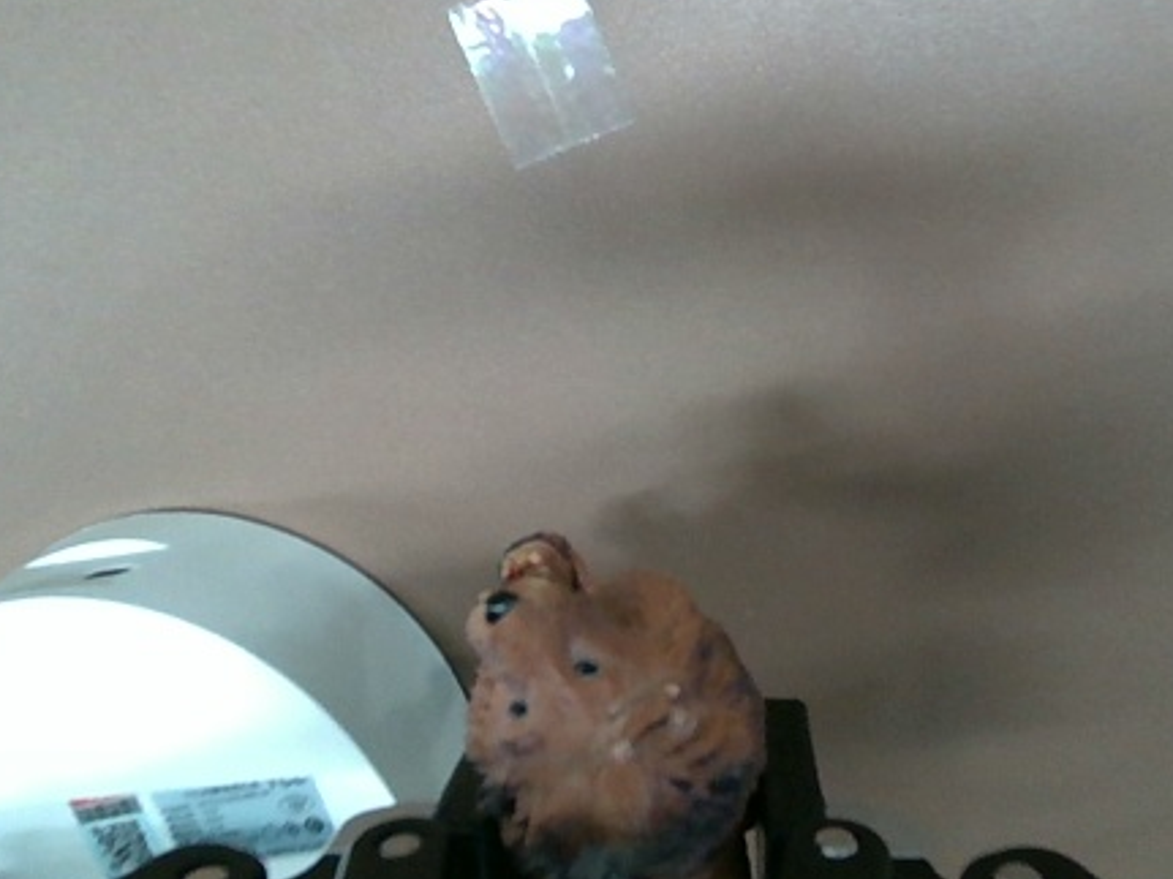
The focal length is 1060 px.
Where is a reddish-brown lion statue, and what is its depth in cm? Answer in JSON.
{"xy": [616, 733], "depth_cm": 11.0}
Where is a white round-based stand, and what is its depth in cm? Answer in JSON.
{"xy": [134, 719], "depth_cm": 18.9}
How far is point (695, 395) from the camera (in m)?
0.20
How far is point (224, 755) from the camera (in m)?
0.19
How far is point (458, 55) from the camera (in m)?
0.18
